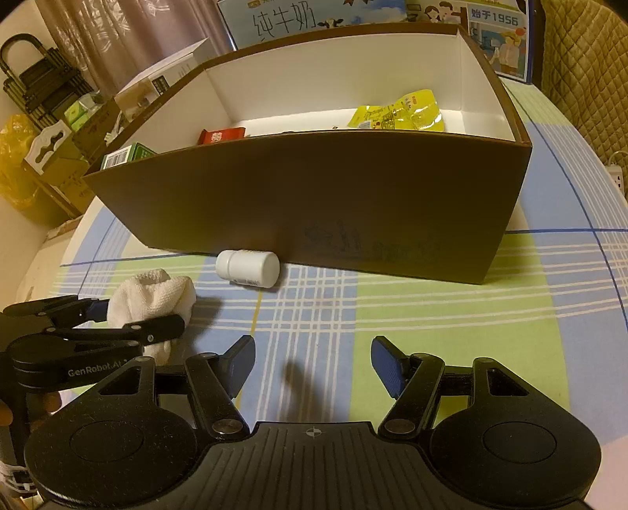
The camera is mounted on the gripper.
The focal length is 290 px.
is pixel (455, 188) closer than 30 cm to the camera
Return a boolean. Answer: true
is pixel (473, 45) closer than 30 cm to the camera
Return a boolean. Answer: true
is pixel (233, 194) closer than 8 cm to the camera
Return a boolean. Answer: false
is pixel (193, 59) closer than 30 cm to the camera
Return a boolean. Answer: false
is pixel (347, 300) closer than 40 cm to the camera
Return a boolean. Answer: true
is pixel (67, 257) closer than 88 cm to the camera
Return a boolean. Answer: true
